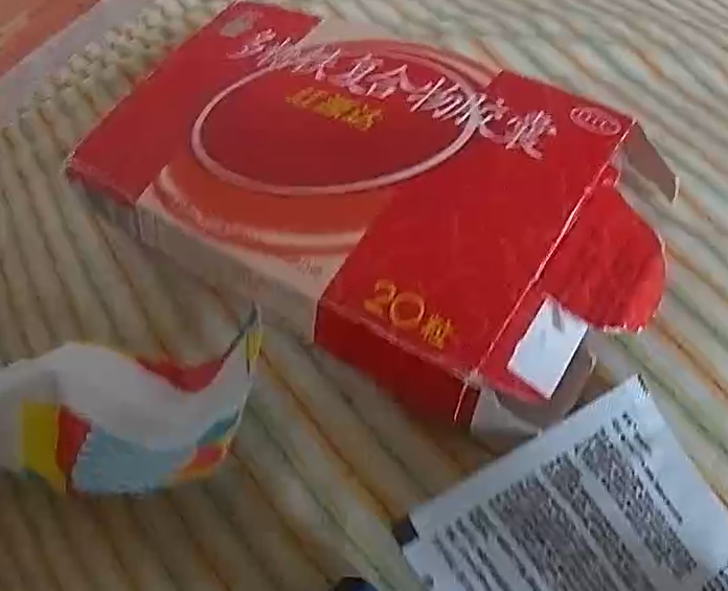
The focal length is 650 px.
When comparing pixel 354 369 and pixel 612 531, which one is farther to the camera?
pixel 354 369

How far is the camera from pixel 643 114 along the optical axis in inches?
6.76

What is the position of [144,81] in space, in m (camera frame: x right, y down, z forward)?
(-0.069, -0.066, 0.182)

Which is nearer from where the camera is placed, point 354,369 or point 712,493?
point 712,493

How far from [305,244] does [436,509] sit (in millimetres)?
61

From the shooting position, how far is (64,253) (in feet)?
0.633

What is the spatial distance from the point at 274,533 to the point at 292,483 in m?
0.011

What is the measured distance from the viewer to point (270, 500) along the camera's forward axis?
13.0 centimetres

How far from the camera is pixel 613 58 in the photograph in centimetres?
18.9

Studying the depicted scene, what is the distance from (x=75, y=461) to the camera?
12.7 centimetres

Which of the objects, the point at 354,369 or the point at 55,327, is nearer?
the point at 354,369

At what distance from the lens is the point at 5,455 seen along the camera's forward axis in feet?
0.449

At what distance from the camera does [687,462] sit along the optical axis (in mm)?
113

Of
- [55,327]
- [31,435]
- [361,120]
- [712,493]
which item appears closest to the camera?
[712,493]

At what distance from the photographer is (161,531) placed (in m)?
0.132

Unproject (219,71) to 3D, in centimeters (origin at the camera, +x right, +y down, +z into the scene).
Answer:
(-4.4, -6.5, 17.6)

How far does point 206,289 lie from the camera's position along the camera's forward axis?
0.167 meters

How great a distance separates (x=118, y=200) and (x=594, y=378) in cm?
12.5

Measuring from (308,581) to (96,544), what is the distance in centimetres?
5.5

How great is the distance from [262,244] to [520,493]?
0.076 metres

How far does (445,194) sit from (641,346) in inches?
2.15

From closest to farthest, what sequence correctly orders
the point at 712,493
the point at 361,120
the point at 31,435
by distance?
the point at 712,493, the point at 31,435, the point at 361,120

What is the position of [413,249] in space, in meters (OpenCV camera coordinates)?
(0.010, -0.009, 0.132)
